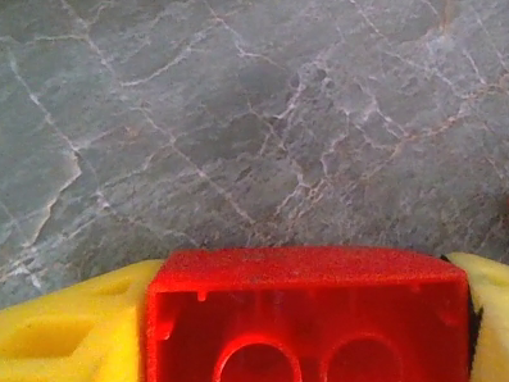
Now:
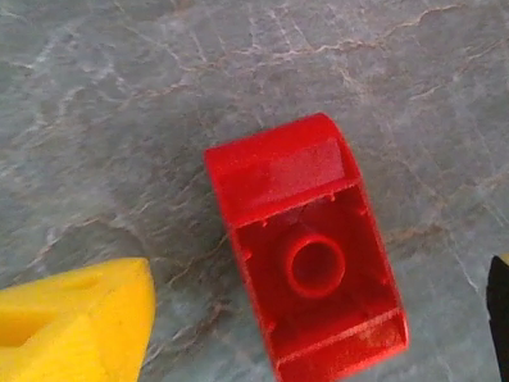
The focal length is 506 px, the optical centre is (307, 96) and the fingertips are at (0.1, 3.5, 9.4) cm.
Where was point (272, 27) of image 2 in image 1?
out of view
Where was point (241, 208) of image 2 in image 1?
out of view
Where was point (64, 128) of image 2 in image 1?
[331, 189]
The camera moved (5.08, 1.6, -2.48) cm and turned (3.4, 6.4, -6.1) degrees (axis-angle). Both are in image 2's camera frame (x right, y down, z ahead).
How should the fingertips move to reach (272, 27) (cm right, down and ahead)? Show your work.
Match in image 1: out of view, so can't triangulate
Depth ≈ 13.6 cm
Right of the camera = (x − centre x) × depth / focal length = (272 − 307) × 13.6 / 506 = -0.9 cm
Down from the camera = (y − centre y) × depth / focal length = (27 − 96) × 13.6 / 506 = -1.9 cm
From the fingertips = (right, down, depth) − fingertips = (-0.9, -1.9, 13.6) − (0.1, 3.5, 9.4) = (-1.0, -5.4, 4.2) cm
Would closing now pinch that exact spot? no
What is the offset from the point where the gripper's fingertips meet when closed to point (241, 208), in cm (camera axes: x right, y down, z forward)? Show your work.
Match in image 1: out of view, so can't triangulate
Depth ≈ 10.9 cm
Right of the camera = (x − centre x) × depth / focal length = (241 − 307) × 10.9 / 506 = -1.4 cm
Down from the camera = (y − centre y) × depth / focal length = (208 − 96) × 10.9 / 506 = 2.4 cm
From the fingertips = (right, down, depth) − fingertips = (-1.4, 2.4, 10.9) − (0.1, 3.5, 9.4) = (-1.5, -1.1, 1.5) cm
Would closing now pinch that exact spot? no
